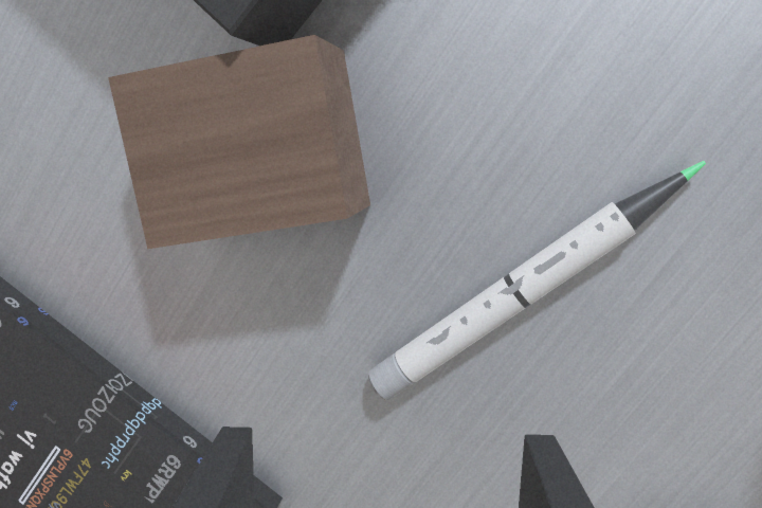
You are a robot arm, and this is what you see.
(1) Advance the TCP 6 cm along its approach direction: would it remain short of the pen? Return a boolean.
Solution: false
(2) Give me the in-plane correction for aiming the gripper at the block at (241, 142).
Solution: Correction is 3.5 cm left and 7.0 cm up.
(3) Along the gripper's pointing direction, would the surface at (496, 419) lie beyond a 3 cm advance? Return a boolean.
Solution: true
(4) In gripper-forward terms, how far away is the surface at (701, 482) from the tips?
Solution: Around 3.3 cm to go.
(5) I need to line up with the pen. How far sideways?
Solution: 3.5 cm right, more or less.
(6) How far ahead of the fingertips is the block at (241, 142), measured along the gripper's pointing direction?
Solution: 2.8 cm forward.
